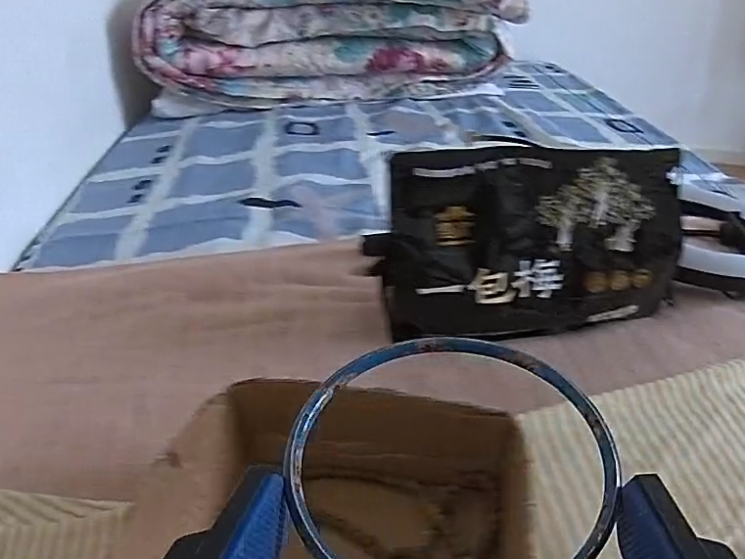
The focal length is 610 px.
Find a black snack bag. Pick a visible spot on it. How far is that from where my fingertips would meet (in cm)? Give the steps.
Where the fingertips would meet: at (446, 482), depth: about 13.1 cm
Black snack bag: at (507, 240), depth: about 43.2 cm
Ahead = object depth - fingertip depth = 43.2 - 13.1 = 30.1 cm
Right of the fingertips: about 4.3 cm
Down from the fingertips: about -9.6 cm
Straight-line distance = sqrt(ahead^2 + right^2 + down^2) = sqrt(30.1^2 + 4.3^2 + (-9.6)^2) = 31.9 cm
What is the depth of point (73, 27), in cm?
70.7
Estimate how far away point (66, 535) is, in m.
0.279
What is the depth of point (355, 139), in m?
0.889
